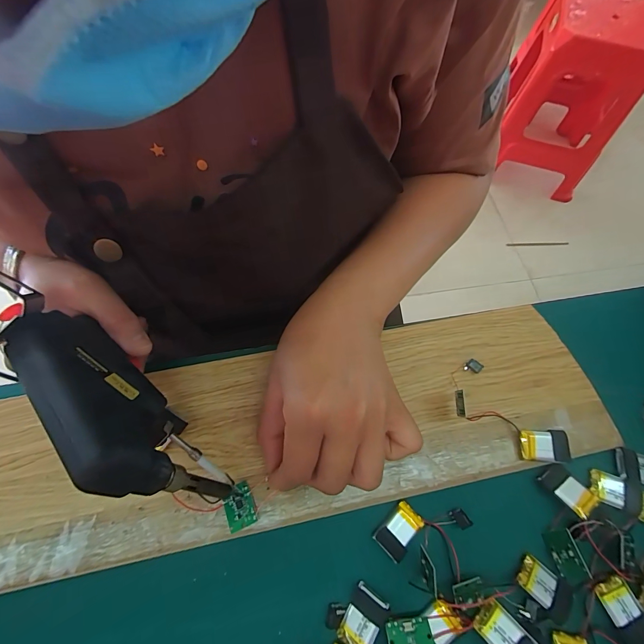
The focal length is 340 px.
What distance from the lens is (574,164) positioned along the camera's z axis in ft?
4.091

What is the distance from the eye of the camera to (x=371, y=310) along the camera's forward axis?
23.3cm

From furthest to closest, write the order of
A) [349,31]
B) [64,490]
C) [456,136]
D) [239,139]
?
[456,136] → [64,490] → [239,139] → [349,31]

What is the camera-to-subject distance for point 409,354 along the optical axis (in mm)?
267

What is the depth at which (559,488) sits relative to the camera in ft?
0.754

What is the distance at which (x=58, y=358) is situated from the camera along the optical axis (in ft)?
0.544

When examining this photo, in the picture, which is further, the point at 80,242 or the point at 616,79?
the point at 616,79

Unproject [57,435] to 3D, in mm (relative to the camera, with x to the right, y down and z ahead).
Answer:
(-116, 49, 147)

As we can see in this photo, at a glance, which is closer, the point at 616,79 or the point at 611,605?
the point at 611,605

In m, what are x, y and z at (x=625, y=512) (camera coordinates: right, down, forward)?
(0.207, 0.130, 0.231)

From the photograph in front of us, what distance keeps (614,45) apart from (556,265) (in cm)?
72.6

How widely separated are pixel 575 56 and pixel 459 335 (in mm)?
1595

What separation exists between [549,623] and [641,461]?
12.9cm

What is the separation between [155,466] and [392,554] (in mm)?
159

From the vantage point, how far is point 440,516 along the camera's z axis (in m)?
0.230

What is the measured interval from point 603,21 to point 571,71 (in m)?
0.282

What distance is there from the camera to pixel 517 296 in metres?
1.201

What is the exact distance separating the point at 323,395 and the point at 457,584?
0.151 metres

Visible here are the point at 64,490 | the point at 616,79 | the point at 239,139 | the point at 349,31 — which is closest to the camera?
the point at 349,31

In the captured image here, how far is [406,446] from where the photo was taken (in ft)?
0.681

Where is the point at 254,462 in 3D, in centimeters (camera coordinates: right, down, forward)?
(-4.7, 9.7, 23.4)

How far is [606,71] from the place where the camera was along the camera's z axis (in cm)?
112.8

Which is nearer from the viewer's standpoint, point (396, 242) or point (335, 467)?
point (335, 467)
